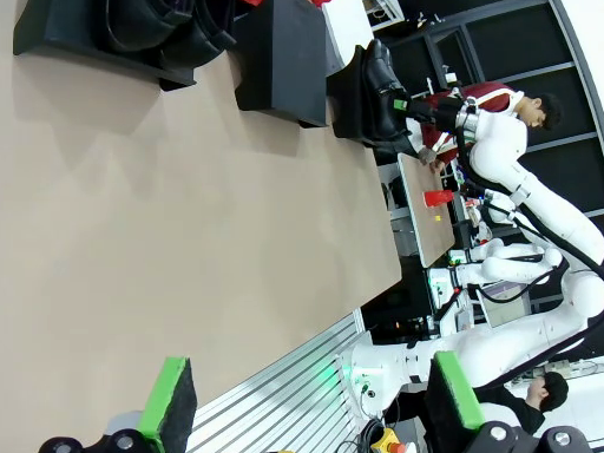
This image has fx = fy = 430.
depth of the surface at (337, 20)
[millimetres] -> Its depth is about 1333 millimetres.
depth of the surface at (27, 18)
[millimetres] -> Its depth is about 326 millimetres.
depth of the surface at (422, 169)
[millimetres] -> Its depth is about 2404 millimetres.
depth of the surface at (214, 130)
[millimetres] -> Its depth is about 617 millimetres.
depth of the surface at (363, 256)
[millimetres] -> Its depth is about 1033 millimetres.
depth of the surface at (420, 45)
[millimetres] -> Its depth is about 4431 millimetres.
